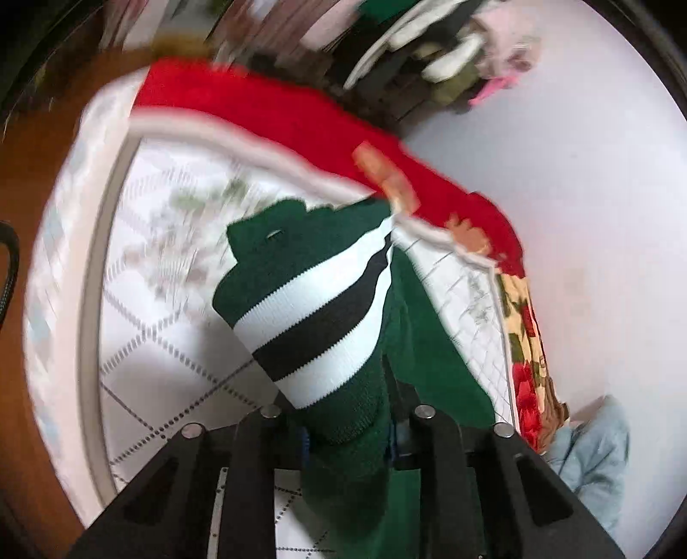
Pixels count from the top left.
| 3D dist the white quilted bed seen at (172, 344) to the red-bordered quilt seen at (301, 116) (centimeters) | 31.7 |
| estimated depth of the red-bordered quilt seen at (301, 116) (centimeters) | 29.8 |
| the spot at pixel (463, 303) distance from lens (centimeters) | 44.8 |
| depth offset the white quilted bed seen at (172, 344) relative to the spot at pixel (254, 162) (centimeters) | -8.5 |
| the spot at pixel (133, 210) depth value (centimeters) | 13.8 |
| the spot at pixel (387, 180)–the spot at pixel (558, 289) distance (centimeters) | 101.2 |
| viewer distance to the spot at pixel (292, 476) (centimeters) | 15.0 |
